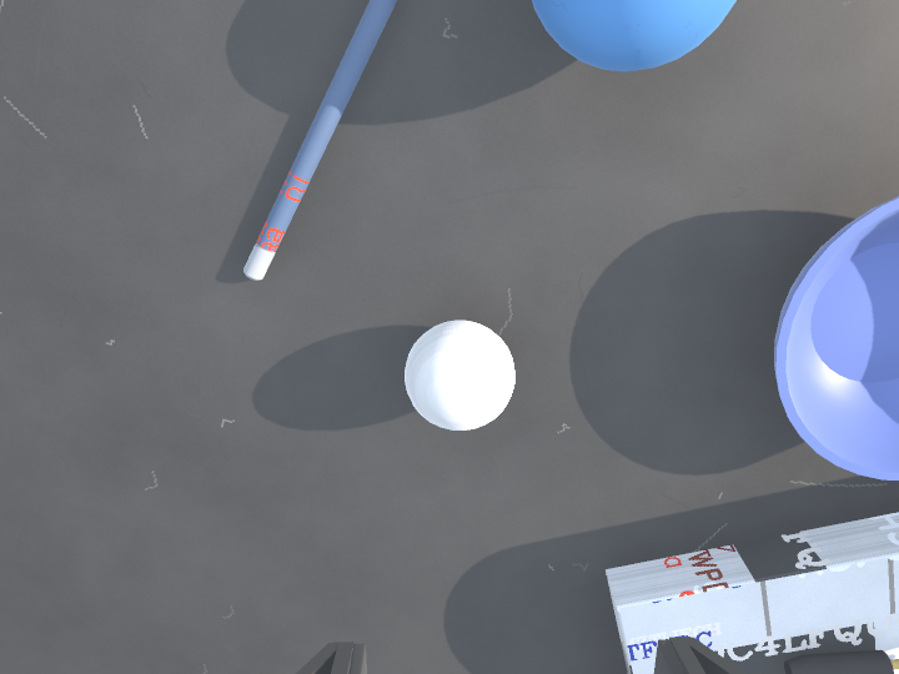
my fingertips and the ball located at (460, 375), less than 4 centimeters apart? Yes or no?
no
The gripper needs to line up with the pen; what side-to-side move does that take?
Roughly 4.8 centimeters to the left for the pen.
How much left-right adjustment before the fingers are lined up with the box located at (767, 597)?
Best guess: 10.9 centimeters to the right.
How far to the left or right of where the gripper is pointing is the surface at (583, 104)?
Looks like 3.5 centimeters to the right.
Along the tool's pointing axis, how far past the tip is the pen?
13.9 centimeters in the pointing direction.
